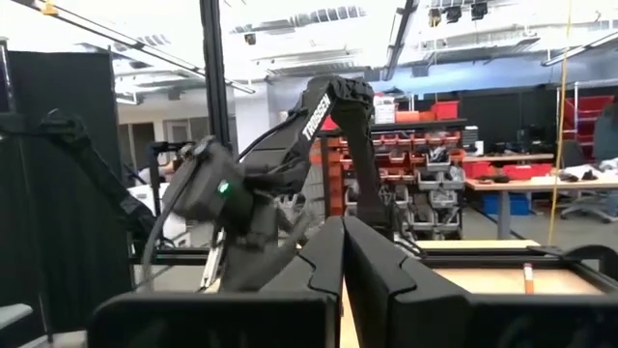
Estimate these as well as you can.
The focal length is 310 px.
- estimated 3D distance, the surface at (83, 19) to the surface at (603, 29): 6.17 m
- camera range gap the surface at (266, 86) over the surface at (118, 290): 2.84 m
- camera-to-surface at (83, 19) distance: 3.32 m
- farther from lens, the surface at (172, 198) or the surface at (322, 150): the surface at (322, 150)
- est. distance the surface at (266, 86) to the surface at (118, 290): 3.56 m
- camera-to-surface at (431, 206) distance: 2.20 m
- the surface at (603, 29) z distance from camera: 3.90 m
